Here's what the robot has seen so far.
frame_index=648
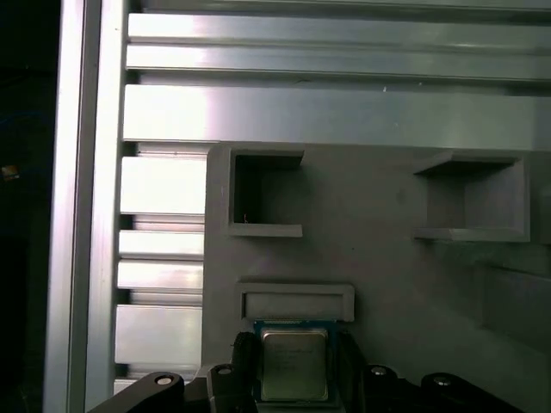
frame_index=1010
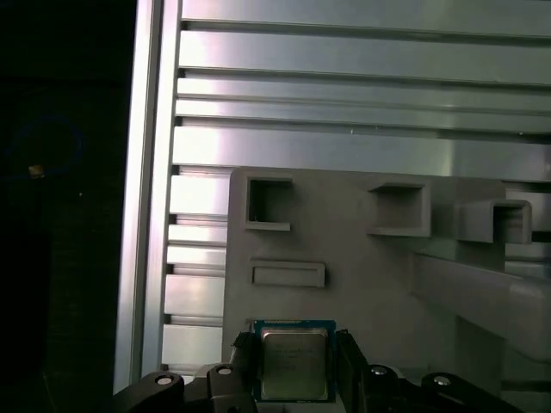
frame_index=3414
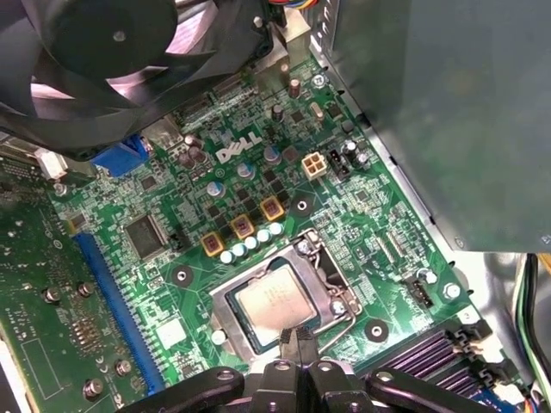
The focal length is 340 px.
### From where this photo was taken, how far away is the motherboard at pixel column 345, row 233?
183 mm.

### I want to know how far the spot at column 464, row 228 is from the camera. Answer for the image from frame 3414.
161 mm.

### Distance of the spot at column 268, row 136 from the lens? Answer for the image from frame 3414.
192 mm.

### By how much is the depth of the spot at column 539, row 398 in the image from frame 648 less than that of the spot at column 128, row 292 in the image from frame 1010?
96 mm.

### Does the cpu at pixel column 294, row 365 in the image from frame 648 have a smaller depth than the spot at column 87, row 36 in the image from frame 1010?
Yep.

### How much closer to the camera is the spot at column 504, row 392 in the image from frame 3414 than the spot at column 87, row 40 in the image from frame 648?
38 mm.

